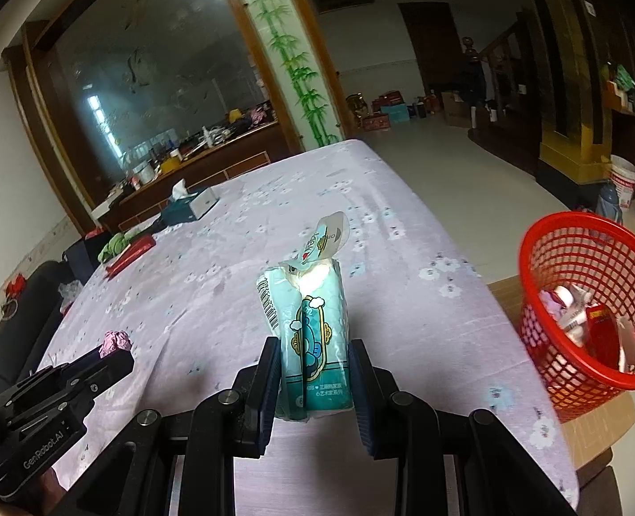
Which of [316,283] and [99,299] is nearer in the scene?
[316,283]

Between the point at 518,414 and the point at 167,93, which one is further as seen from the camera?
the point at 167,93

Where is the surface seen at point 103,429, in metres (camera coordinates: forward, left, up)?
(0.204, 0.262, -0.203)

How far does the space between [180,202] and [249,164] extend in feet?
1.974

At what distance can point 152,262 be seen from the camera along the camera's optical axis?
1.716ft

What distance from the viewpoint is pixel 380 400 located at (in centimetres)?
7.8

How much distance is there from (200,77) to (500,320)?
143.1 cm

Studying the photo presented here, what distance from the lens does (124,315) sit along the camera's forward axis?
392 millimetres

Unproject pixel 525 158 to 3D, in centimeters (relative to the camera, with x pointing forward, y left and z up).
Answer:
(171.0, -176.1, 88.0)

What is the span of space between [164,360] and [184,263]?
8.72 inches

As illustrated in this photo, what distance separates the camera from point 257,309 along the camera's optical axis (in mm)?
293

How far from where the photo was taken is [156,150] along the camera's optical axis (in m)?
1.186

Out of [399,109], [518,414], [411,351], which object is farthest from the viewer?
[399,109]

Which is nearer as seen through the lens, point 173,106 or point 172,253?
point 172,253

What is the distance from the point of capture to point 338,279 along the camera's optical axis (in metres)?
0.131

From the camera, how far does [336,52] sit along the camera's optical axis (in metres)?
3.462

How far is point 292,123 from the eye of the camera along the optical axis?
1113 millimetres

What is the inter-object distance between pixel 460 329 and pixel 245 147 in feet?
3.784

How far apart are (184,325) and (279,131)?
102.0 cm

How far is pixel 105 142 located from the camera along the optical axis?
116.5 cm

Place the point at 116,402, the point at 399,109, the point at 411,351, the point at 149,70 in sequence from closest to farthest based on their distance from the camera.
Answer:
the point at 411,351
the point at 116,402
the point at 149,70
the point at 399,109

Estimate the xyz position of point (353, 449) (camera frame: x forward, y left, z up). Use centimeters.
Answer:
(14.6, -2.4, -12.5)

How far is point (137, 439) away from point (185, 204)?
64.1cm
